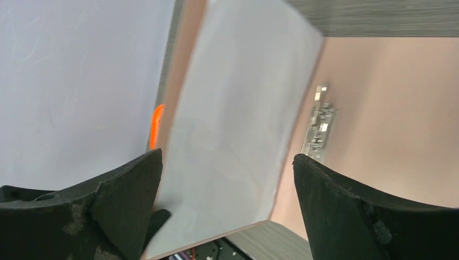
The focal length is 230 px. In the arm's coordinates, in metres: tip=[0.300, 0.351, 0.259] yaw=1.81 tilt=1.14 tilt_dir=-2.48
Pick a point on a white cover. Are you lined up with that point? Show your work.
White cover: pixel (238, 124)
Spot straight below the gripper: (343, 155)
Offset right in the picture ≈ -0.071 m
Offset up in the picture ≈ 0.035 m
Picture right, in the arm's axes = (cos(yaw), sin(yaw)) = (cos(1.81), sin(1.81)) = (-0.237, 0.972)
Picture up, in the arm's axes = (-sin(yaw), cos(yaw)) = (-0.972, -0.237)
Move = offset right * picture right + offset up * picture up = -0.071 * (-0.237, 0.972) + 0.035 * (-0.972, -0.237) = (-0.017, -0.077) m
Goal = tip + move = (0.300, 0.351) + (-0.017, -0.077) = (0.283, 0.274) m
Distance to move = sqrt((-0.017)^2 + (-0.077)^2) = 0.079 m
Lined up (within 0.02 m)? 0.079 >= 0.02, so no
